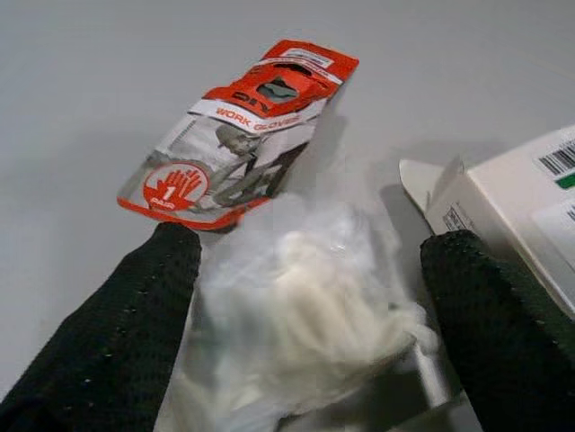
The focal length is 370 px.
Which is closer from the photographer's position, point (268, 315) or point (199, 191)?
point (268, 315)

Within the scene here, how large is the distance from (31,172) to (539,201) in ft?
0.527

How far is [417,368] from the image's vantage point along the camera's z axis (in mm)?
96

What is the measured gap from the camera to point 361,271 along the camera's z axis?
87mm

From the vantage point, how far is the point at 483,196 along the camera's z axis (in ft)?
0.286

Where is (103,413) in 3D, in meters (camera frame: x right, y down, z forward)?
(-0.029, 0.031, 0.056)

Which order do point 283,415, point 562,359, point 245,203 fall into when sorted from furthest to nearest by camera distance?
point 245,203
point 283,415
point 562,359

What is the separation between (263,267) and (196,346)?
0.079 feet

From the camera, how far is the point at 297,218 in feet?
0.316

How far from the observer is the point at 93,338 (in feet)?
0.187

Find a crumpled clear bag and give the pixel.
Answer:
(300, 310)

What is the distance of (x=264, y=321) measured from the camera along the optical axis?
0.261 ft

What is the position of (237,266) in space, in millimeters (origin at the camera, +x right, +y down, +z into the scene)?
(-13, 14, 90)

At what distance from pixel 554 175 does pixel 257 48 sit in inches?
6.66

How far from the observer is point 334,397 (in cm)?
7.9

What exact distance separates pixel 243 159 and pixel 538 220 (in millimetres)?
95

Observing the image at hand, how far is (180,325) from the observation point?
0.273 ft

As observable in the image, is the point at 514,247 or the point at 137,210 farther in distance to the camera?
the point at 137,210
